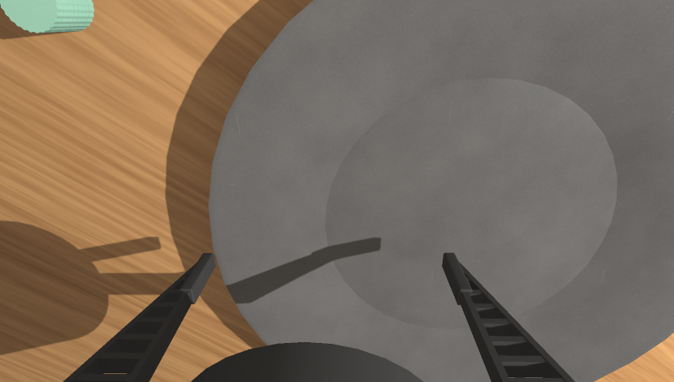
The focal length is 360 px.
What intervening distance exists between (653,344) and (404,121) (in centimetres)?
19.1

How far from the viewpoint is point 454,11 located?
13.7 cm

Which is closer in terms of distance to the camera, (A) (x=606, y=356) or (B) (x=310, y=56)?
(B) (x=310, y=56)

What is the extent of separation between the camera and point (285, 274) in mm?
195

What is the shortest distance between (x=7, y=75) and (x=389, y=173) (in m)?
0.184

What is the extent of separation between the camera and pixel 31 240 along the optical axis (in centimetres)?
20.4

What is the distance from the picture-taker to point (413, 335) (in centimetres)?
22.1

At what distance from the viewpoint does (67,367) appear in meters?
0.249

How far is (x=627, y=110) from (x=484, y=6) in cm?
8.3

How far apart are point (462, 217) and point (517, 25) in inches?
3.63

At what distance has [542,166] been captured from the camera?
0.571 ft

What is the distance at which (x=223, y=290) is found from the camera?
0.217 metres

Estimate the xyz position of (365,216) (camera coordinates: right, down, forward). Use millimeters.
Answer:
(15, 14, 188)

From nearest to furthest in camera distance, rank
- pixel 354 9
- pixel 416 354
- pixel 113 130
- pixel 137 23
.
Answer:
pixel 354 9, pixel 137 23, pixel 113 130, pixel 416 354

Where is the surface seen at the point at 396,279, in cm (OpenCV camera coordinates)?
(3.4, 5.1, 20.6)

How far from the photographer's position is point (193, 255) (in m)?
0.206

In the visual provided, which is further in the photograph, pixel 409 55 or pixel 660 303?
pixel 660 303

